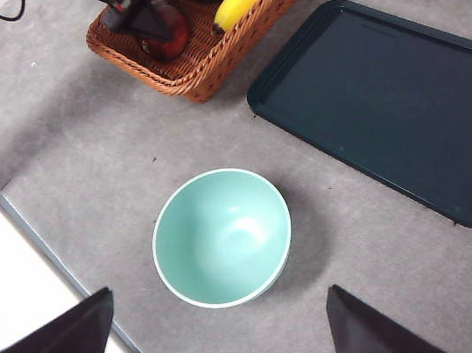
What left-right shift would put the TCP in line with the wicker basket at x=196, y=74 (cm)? Left 2.3 cm.
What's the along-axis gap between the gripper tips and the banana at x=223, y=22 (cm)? 36.7 cm.
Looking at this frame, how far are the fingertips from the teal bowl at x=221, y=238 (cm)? 25.8 cm.
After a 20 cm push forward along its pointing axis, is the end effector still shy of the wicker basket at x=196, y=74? Yes.
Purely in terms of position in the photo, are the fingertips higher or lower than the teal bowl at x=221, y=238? Lower.
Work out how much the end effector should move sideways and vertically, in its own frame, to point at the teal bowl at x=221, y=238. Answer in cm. Right 0.2 cm, down 9.6 cm.
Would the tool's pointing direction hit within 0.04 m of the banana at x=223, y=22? No.
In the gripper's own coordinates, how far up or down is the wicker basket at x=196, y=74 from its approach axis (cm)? Up 5.1 cm.
